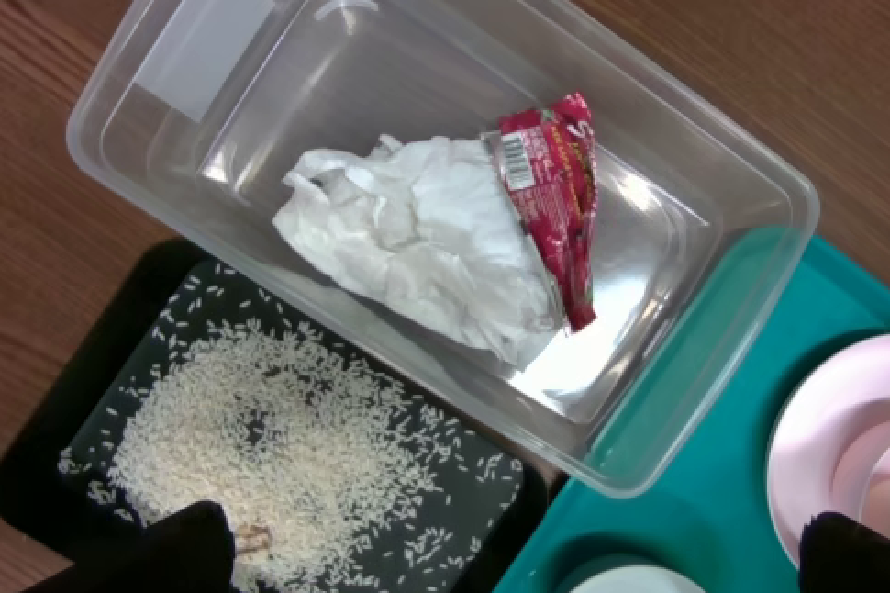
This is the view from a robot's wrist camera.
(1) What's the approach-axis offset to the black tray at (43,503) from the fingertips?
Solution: 20.1cm
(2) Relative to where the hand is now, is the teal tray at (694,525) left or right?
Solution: Right
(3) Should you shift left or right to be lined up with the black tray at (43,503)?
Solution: Left
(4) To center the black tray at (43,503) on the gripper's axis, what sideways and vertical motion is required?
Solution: Left by 28.8cm / down by 18.1cm
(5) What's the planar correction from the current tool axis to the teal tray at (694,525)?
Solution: Right by 11.8cm / down by 22.6cm
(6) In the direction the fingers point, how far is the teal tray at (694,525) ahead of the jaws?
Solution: 23.1cm
